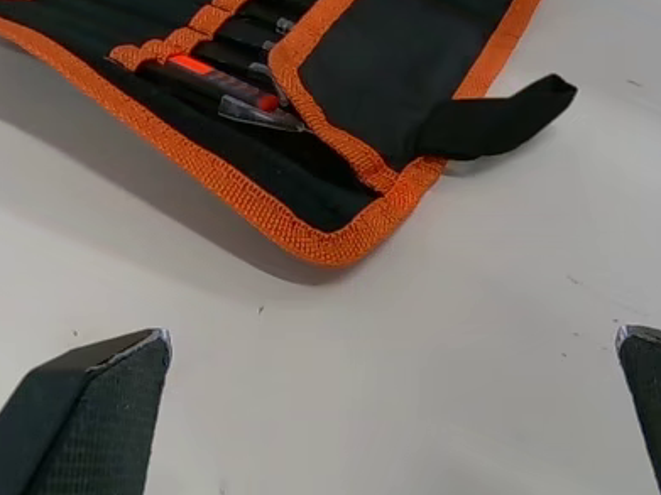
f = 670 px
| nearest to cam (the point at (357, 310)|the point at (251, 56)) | the point at (357, 310) |
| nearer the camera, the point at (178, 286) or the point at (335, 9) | the point at (178, 286) |
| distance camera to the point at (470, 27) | 9.4 in |
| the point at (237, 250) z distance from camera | 7.4 in |
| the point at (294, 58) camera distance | 8.2 in |
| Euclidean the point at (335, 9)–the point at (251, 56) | 1.3 in |
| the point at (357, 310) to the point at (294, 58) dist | 3.3 in |
